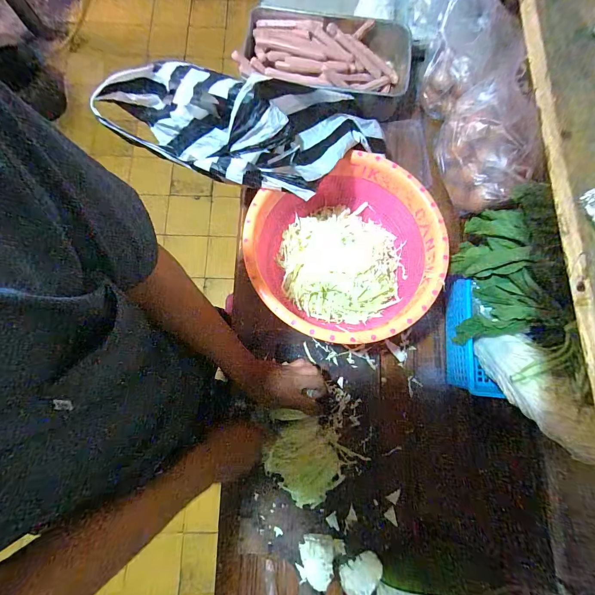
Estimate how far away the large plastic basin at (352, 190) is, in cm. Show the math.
Endpoints: (240, 247), (449, 247)
Actual size ≈ 37.0 cm
Size in pixels = 449 − 240 = 209 px
Focal length ≈ 310 px
Depth = focal length × actual size / size in pixels = 310 × 37.0 / 209 = 54.9 cm
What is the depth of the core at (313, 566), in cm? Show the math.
Endpoints: (318, 533), (317, 592)
Actual size ≈ 9.3 cm
Size in pixels = √((318 − 317)² + (592 − 533)²) = 59 px
Depth = focal length × actual size / size in pixels = 310 × 9.3 / 59 = 48.9 cm
